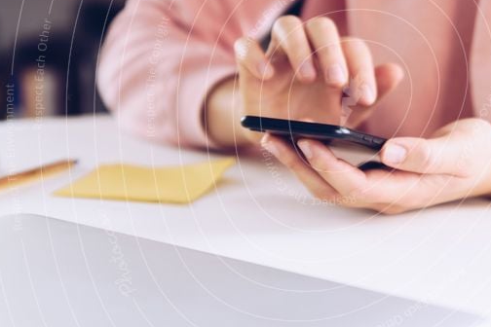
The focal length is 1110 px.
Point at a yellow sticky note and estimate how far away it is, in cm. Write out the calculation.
Location: (148, 183)
Endpoints: (55, 193), (232, 163)
Span in pixels = sqrt((232 - 55)**2 + (193 - 163)**2) = 180 px
Physical span ~ 10.5 cm
Distance from the camera = focal length * physical span / span in pixels = 1110 * 10.5 / 180 = 64.8 cm
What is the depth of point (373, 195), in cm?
59.7
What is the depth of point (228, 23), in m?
0.85
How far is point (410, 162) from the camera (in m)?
0.59
